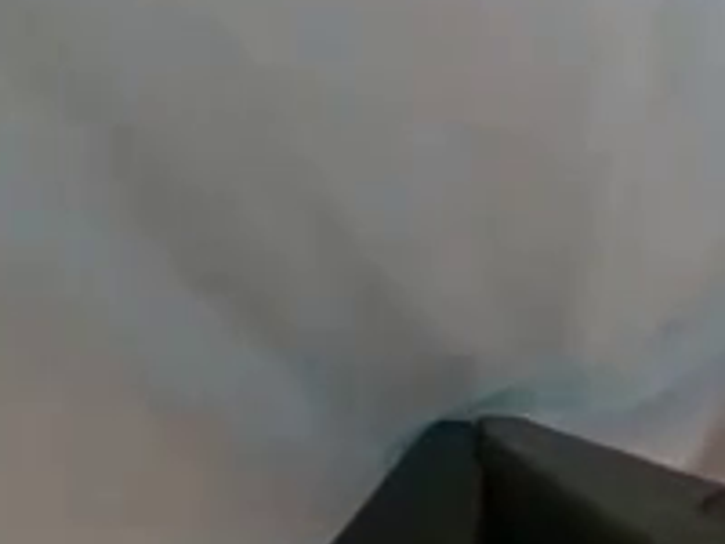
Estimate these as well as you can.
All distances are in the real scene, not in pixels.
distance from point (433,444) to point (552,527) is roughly 2.1 cm
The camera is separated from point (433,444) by 9.9 cm.
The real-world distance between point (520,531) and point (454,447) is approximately 1.5 cm.
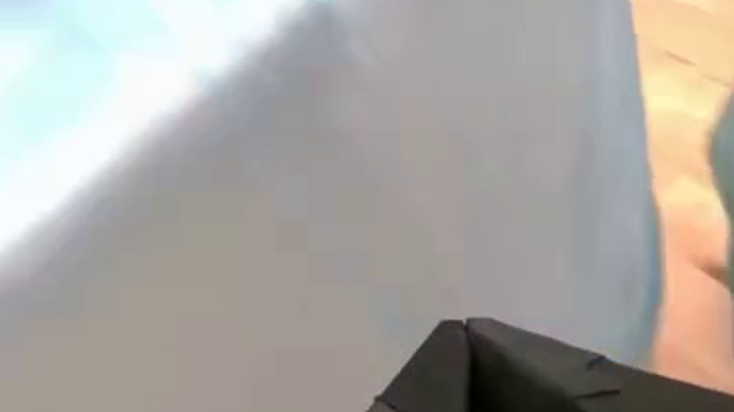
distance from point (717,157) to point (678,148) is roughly 14.1 cm
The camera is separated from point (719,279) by 33.2 cm.
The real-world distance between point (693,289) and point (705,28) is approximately 22.4 cm.
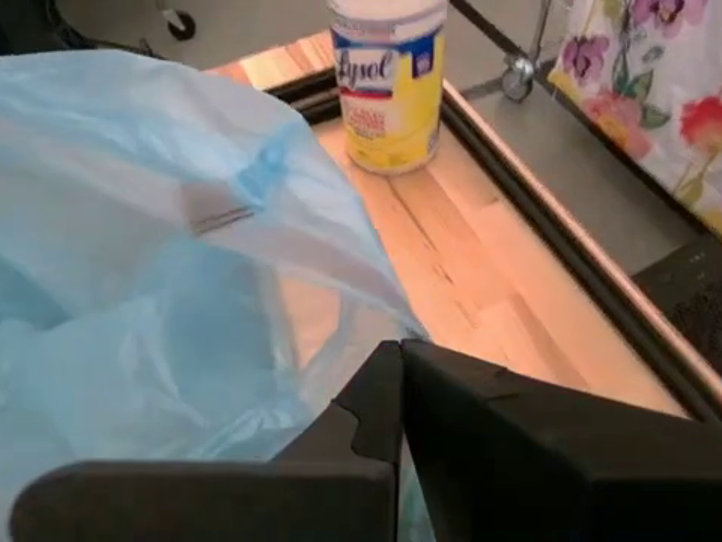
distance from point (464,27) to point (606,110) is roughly 96.6 cm
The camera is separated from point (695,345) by 66.1 cm.
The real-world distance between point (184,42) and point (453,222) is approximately 216.9 cm.
